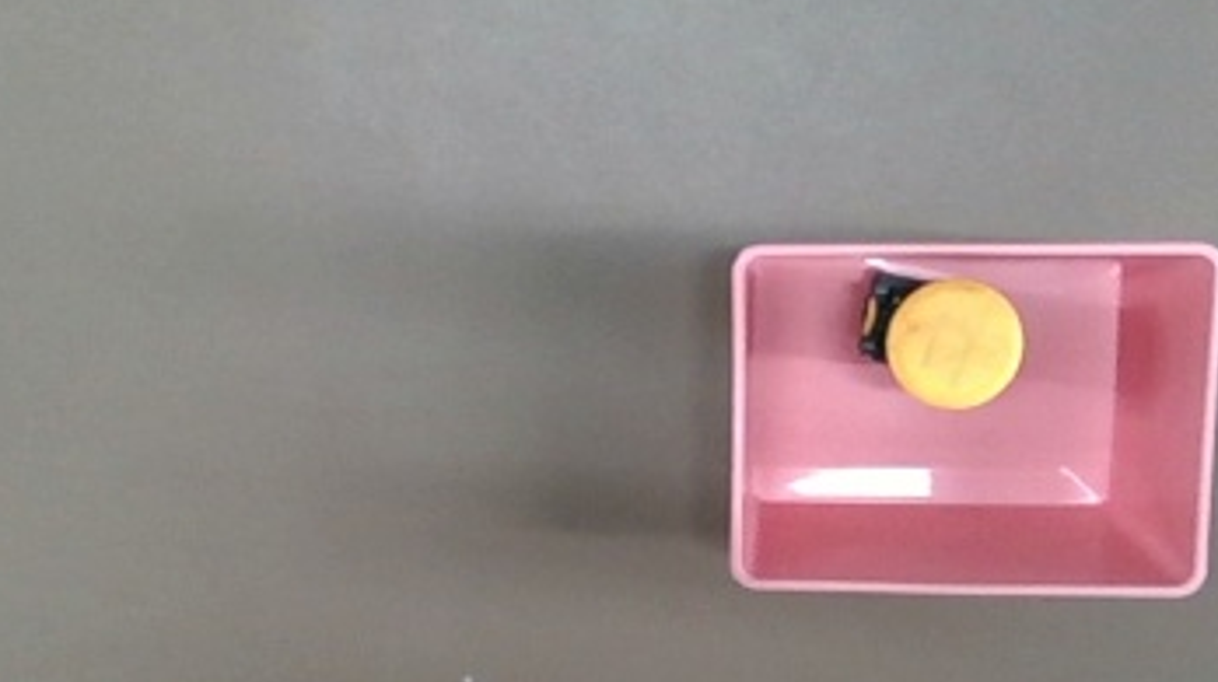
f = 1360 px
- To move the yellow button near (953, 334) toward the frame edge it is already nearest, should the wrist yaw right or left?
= left
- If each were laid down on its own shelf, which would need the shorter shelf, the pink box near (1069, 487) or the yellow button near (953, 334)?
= the yellow button
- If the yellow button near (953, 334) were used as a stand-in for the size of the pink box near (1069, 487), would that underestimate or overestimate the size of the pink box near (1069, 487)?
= underestimate
